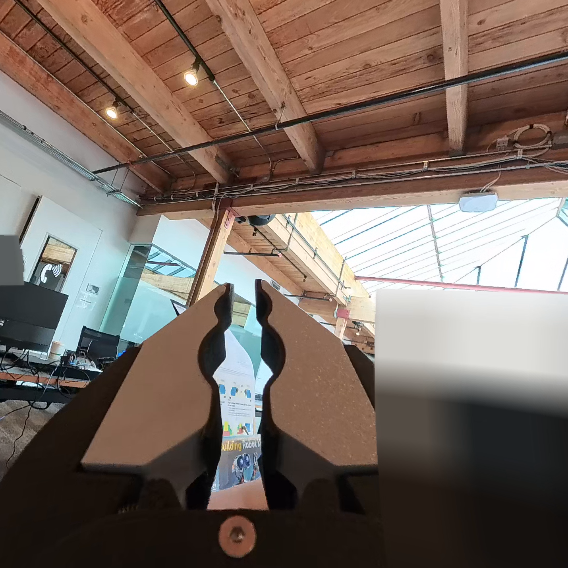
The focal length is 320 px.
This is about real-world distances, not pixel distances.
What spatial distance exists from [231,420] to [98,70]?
12.720 feet

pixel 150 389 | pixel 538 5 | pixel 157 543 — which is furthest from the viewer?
pixel 538 5

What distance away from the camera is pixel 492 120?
2885 mm

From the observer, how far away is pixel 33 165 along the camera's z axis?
12.406 feet

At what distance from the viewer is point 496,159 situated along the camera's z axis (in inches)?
106.56

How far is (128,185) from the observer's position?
16.053 ft

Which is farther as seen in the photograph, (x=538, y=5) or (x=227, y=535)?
(x=538, y=5)

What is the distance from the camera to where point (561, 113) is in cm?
270.8

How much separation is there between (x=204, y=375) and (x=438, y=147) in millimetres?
3436

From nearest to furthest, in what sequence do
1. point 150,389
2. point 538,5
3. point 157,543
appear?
point 157,543 < point 150,389 < point 538,5

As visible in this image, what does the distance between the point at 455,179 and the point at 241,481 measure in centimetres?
292.1

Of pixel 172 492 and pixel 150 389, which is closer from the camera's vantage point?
pixel 172 492

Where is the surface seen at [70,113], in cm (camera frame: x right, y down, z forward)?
(-248.1, -192.5, 358.2)

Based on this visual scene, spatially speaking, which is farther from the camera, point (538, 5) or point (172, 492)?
point (538, 5)

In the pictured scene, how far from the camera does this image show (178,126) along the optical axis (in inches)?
133.25

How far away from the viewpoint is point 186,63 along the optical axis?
295.2 cm

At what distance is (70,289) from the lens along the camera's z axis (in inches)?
166.56

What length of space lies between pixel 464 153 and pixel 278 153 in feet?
6.012

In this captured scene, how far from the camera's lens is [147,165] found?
4.506 metres

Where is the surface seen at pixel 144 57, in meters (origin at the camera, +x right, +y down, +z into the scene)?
(-1.295, -2.020, 2.967)

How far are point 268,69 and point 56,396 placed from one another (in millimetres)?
2697

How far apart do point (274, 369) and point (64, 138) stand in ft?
17.356

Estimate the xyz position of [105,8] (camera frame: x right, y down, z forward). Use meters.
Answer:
(-1.458, -2.176, 2.627)
